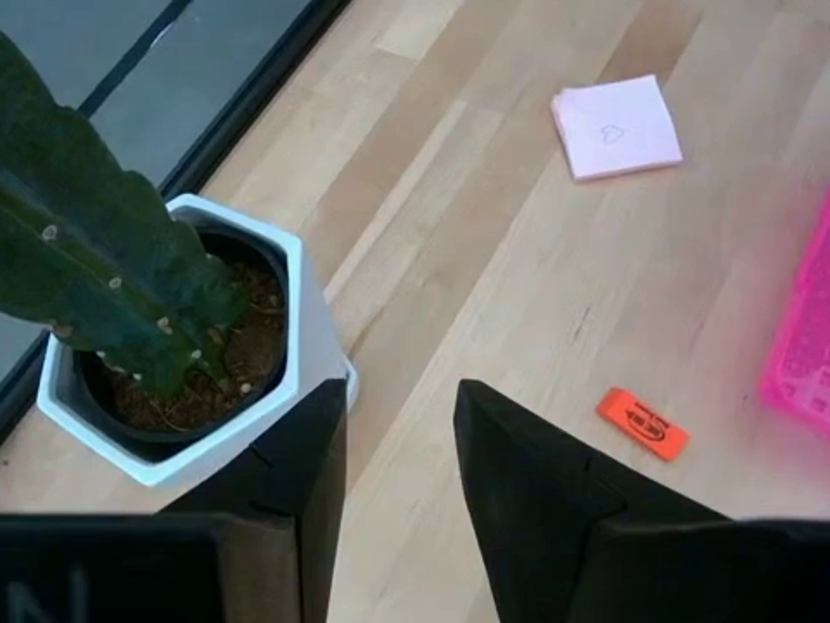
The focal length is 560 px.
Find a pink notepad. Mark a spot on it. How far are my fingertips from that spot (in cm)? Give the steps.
Where the fingertips would meet: pixel (401, 415), depth: about 11.0 cm
Pink notepad: pixel (614, 123), depth: about 41.7 cm
Ahead = object depth - fingertip depth = 41.7 - 11.0 = 30.7 cm
Right of the fingertips: about 18.9 cm
Down from the fingertips: about -16.4 cm
Total distance = sqrt(ahead^2 + right^2 + down^2) = sqrt(30.7^2 + 18.9^2 + (-16.4)^2) = 39.6 cm
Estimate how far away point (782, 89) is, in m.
0.42
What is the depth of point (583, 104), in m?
0.43
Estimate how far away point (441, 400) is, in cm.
36.6
